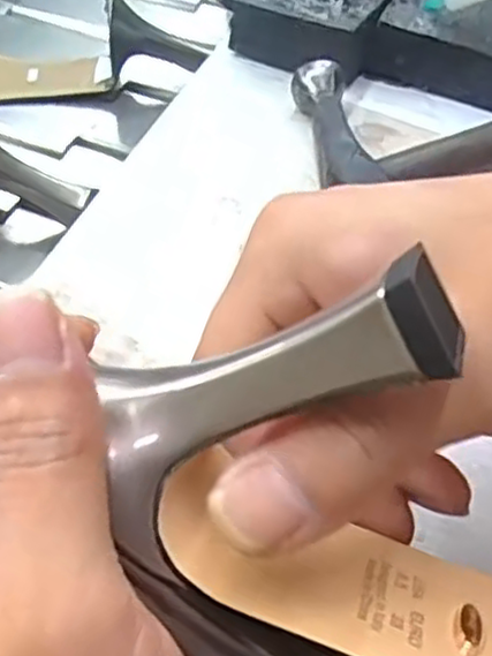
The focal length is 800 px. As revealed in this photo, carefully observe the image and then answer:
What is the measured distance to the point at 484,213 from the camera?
187 mm

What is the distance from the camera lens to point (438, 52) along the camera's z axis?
42.9 cm

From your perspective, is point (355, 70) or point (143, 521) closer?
point (143, 521)

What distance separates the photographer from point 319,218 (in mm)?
197

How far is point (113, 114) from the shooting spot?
0.524m

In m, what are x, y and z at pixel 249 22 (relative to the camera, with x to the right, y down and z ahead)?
(0.002, -0.171, 0.442)

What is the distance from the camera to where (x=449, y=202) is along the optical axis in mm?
191

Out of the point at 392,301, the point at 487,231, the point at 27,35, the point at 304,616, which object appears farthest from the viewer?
the point at 27,35

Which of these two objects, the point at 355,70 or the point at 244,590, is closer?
the point at 244,590

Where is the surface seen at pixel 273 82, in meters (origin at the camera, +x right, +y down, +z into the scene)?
(0.016, -0.138, 0.448)

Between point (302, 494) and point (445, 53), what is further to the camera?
point (445, 53)

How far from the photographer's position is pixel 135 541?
0.163 meters

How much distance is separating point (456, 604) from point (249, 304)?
0.083 m

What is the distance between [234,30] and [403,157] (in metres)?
0.139

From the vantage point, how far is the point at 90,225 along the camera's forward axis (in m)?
0.459

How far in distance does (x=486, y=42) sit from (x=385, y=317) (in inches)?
13.05

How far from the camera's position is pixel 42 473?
14.1 cm

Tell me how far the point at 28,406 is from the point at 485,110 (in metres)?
0.362

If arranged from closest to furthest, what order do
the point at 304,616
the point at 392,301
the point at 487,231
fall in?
1. the point at 392,301
2. the point at 304,616
3. the point at 487,231

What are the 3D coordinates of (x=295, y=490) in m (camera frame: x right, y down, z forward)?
(0.010, 0.031, 0.159)

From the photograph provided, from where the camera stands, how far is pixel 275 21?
434 millimetres

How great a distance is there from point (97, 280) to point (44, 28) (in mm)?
256

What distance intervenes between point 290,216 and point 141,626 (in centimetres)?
10.4
